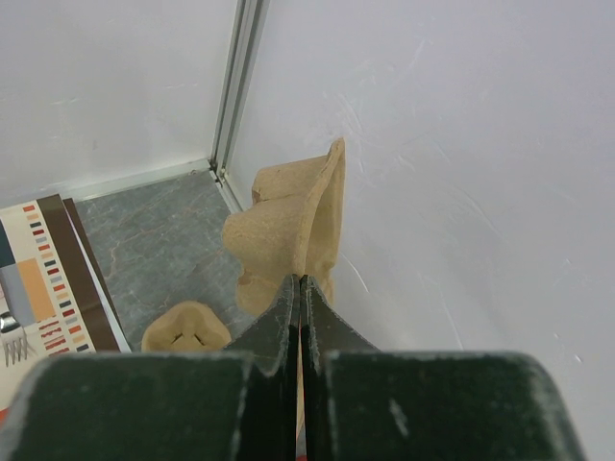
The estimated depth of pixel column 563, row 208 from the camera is 27.6 cm.
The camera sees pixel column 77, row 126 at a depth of 53.3 cm.
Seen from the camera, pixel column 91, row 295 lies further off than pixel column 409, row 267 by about 12.1 cm.
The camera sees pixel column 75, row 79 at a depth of 47.7 cm.
